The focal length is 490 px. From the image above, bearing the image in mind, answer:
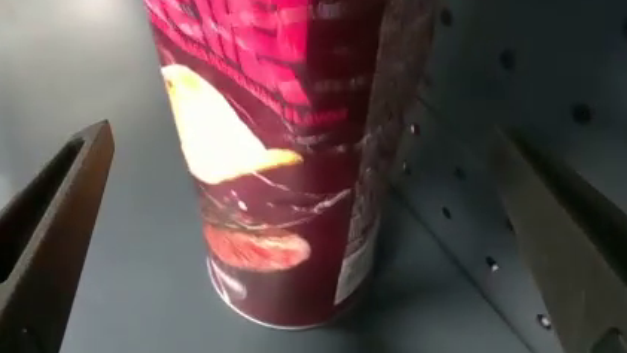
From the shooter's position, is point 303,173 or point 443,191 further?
point 443,191

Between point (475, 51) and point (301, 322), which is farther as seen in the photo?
point (301, 322)

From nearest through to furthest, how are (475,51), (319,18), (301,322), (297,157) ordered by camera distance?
(319,18)
(297,157)
(475,51)
(301,322)

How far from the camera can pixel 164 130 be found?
24.9 cm

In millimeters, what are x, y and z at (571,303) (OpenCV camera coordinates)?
(47, 23, 94)

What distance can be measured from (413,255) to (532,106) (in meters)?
0.088

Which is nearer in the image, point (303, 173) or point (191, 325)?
point (303, 173)

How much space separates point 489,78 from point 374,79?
0.062 metres

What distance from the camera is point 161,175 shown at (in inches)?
9.08

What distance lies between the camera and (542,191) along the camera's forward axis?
102 millimetres

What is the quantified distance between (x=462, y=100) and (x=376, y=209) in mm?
48

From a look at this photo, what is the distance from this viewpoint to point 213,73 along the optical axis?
99 mm

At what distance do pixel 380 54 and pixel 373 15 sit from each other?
0.033 ft

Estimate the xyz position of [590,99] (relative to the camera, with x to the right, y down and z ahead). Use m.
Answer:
(0.066, -0.019, 0.122)

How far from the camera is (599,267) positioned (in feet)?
0.283

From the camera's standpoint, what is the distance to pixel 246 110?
0.103 metres

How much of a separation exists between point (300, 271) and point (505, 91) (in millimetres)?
80

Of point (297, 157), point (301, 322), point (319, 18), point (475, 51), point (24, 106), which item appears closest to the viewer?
point (319, 18)

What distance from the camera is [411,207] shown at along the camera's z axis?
215 millimetres

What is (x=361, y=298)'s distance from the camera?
0.630ft

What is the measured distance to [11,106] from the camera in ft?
0.850

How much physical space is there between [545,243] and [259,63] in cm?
6.7

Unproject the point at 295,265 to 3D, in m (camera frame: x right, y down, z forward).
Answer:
(-0.006, 0.027, 0.149)
